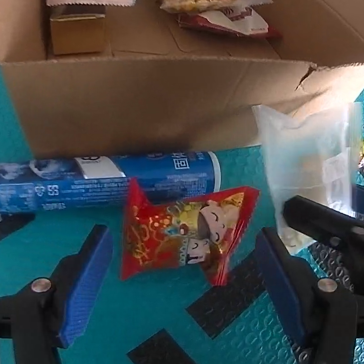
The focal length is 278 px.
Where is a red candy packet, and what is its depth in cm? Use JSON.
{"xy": [187, 235], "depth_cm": 11.9}
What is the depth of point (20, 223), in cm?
13.6
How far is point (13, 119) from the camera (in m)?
0.17
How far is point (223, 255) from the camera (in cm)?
12.6
